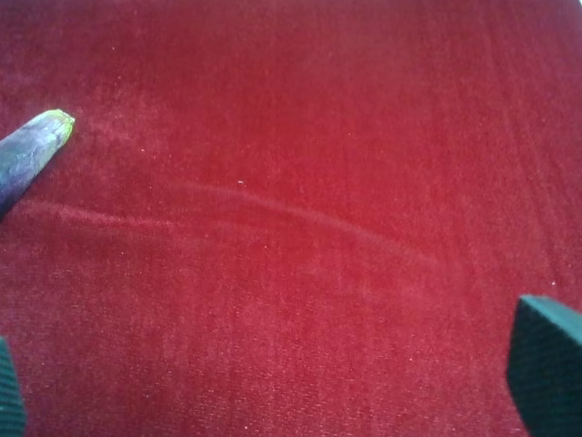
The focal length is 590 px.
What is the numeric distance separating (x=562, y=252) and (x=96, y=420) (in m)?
0.350

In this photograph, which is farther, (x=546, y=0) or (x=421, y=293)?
(x=546, y=0)

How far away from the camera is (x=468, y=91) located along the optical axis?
0.553m

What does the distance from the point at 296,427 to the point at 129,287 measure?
0.157 meters

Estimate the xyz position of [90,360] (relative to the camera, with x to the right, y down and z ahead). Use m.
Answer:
(-0.133, 0.094, 0.396)

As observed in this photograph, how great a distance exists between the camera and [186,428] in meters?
0.367

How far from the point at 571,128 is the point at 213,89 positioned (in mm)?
325

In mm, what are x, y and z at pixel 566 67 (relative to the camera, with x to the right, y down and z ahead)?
(266, -146, 574)

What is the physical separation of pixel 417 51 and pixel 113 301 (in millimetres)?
375

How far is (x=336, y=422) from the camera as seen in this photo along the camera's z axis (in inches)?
14.50

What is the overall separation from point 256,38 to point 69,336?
34.3cm

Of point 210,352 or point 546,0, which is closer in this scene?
point 210,352

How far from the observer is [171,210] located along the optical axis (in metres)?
0.470

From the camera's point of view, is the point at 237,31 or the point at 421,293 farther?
the point at 237,31

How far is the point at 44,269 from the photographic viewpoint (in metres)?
0.438

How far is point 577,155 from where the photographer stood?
1.665 feet

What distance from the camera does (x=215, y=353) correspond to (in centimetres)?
39.6

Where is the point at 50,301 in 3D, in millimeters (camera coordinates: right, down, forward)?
(-169, 59, 422)

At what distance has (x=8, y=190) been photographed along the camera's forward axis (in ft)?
1.484

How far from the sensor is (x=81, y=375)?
389mm

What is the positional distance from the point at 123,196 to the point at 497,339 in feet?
0.991
